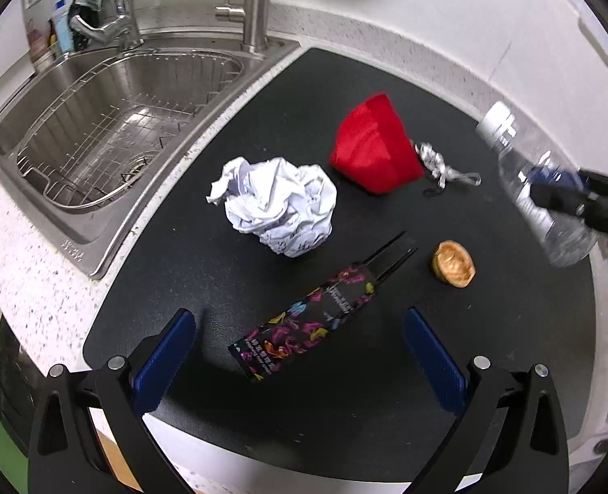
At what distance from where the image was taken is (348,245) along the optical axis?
16.0 centimetres

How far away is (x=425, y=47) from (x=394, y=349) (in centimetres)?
41.3

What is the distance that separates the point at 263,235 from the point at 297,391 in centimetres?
8.6

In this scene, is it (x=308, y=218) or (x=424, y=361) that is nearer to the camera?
(x=424, y=361)

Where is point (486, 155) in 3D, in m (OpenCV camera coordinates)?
(0.241, -0.117, 0.247)

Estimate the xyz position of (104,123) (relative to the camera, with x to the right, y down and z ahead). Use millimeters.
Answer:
(-371, -228, 308)

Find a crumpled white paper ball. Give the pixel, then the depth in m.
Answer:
[277,204], 0.115 m

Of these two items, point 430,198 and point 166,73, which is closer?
point 430,198

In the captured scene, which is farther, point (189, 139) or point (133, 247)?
point (189, 139)

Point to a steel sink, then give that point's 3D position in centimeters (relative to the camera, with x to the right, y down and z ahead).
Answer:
[107, 112], at (-36.8, -25.1, 30.5)

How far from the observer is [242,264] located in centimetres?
14.4

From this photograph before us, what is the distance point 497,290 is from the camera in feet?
0.543

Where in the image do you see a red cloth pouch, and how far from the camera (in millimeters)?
(372, 151), 146 millimeters

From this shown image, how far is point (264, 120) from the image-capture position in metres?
0.198

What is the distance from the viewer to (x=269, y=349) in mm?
104

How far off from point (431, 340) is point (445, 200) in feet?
0.505

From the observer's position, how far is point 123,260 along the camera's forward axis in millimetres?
131

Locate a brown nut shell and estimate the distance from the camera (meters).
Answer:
(453,263), 0.154 meters

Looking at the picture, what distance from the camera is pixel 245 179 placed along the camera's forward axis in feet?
0.378

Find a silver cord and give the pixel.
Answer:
[439,172]

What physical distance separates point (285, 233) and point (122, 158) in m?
0.418

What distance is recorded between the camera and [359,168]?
0.155 metres
